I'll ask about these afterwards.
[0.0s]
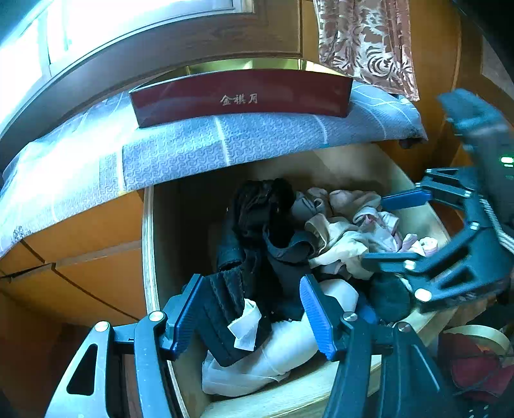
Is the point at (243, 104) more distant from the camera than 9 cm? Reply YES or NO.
YES
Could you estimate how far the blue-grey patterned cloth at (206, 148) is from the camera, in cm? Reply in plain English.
In camera coordinates, the blue-grey patterned cloth at (206, 148) has a depth of 15.8 cm.
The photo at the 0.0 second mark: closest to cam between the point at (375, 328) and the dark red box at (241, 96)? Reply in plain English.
Checking the point at (375, 328) against the dark red box at (241, 96), the one with less depth is the point at (375, 328).
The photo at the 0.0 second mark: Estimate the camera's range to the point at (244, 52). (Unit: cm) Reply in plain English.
The image puts the point at (244, 52) at a depth of 40.2 cm.
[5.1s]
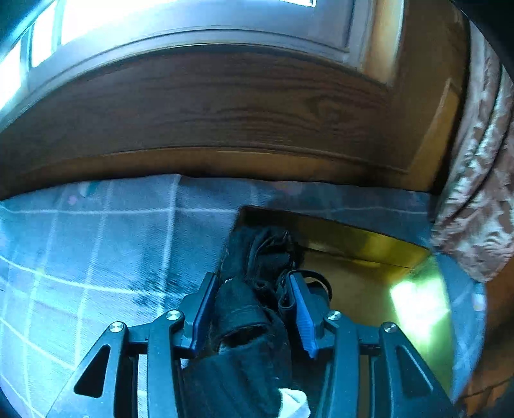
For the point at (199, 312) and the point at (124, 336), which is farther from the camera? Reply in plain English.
Of the pair the point at (199, 312) and the point at (124, 336), the one farther out is the point at (199, 312).
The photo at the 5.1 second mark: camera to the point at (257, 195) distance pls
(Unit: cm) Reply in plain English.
The estimated depth of the point at (257, 195) from the camera is 27.7 cm.
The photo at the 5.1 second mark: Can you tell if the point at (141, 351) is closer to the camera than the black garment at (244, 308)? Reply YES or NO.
YES
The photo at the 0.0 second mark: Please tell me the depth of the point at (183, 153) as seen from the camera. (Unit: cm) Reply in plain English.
The range from the camera to the point at (183, 153) is 15.6 cm.
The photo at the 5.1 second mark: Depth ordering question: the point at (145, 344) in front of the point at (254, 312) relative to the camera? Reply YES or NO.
YES
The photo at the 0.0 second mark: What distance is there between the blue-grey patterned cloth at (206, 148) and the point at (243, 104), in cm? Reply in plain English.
The distance separating the blue-grey patterned cloth at (206, 148) and the point at (243, 104) is roughly 5.8 cm.
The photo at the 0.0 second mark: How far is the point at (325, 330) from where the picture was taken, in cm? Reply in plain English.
The camera sees the point at (325, 330) at a depth of 7.2 cm.
